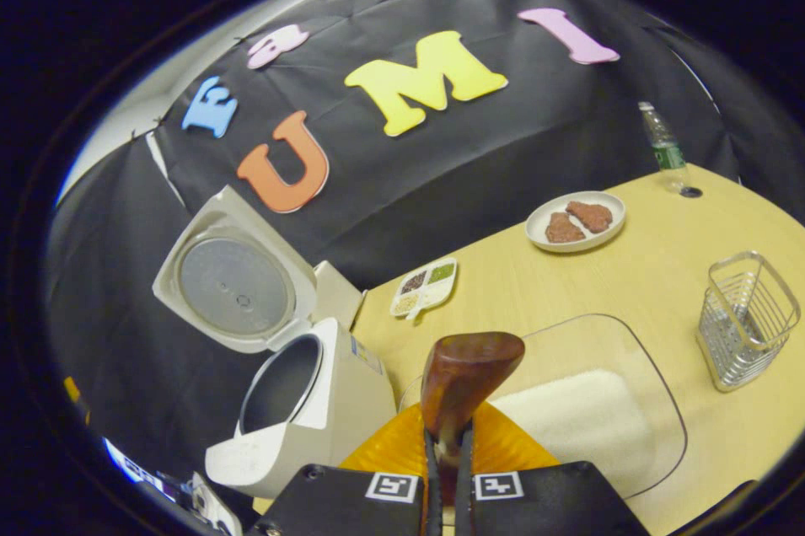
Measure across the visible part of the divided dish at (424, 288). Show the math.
True span ≈ 17.0 cm
Opposite edges: (389, 308), (457, 271)
Span in the image = sqrt((457 - 389)^2 + (308 - 271)^2) = 77 px
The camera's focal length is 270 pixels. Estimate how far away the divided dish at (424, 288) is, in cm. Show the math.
Distance from the camera = focal length * true span / span in the image = 270 * 17.0 / 77 = 59.6 cm
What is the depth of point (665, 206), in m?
0.351
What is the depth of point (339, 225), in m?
0.703
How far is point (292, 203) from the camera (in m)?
0.665
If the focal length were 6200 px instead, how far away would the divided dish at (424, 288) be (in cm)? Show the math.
Distance from the camera = focal length * true span / span in the image = 6200 * 17.0 / 77 = 1368.8 cm
